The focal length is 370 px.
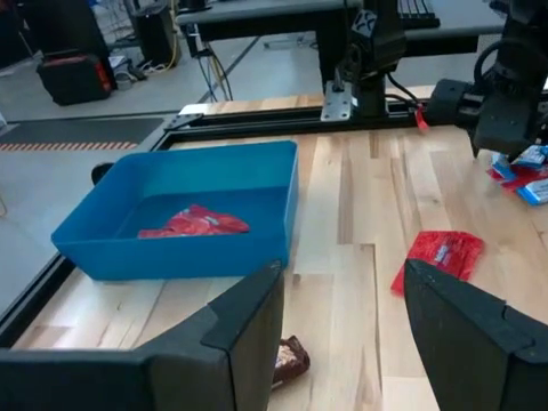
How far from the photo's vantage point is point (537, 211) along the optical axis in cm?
39.5

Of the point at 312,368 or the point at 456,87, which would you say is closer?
the point at 312,368

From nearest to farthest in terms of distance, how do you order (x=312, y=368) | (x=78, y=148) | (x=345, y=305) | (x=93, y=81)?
(x=312, y=368) < (x=345, y=305) < (x=78, y=148) < (x=93, y=81)

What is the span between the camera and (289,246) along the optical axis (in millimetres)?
408

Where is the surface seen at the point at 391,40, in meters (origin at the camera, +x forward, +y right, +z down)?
(0.529, 0.172, -0.243)

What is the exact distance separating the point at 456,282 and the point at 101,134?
338.6 cm

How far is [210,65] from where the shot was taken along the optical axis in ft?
3.75

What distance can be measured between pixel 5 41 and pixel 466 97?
5911 mm

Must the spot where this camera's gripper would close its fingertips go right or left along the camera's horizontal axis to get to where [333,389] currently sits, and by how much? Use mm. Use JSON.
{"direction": "right", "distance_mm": 27}

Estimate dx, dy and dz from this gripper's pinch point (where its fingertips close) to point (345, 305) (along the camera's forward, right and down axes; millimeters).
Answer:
(242, 48, 76)

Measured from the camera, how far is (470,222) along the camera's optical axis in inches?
15.92

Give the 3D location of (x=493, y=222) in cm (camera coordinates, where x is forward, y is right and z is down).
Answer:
(39.7, 25.1, 1.9)

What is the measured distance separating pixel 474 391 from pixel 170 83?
411.3 centimetres

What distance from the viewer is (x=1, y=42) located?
481.2cm

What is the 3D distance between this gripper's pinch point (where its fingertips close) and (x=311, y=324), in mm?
250

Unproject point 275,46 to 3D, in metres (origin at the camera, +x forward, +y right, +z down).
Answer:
(4.151, 0.029, -1.776)

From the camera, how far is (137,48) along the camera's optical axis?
4429 mm

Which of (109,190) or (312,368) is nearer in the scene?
(312,368)

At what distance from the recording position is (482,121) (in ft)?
1.26

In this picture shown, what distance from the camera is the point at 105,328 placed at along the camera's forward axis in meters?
0.39

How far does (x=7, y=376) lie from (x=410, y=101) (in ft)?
2.19

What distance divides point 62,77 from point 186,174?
12.436ft

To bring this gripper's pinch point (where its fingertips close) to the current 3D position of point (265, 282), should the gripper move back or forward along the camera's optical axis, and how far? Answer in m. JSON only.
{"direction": "back", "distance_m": 0.020}

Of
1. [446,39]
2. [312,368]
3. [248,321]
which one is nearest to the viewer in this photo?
[248,321]

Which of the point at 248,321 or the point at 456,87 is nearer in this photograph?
the point at 248,321

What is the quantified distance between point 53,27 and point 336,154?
411.7 cm

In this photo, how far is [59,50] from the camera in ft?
12.46
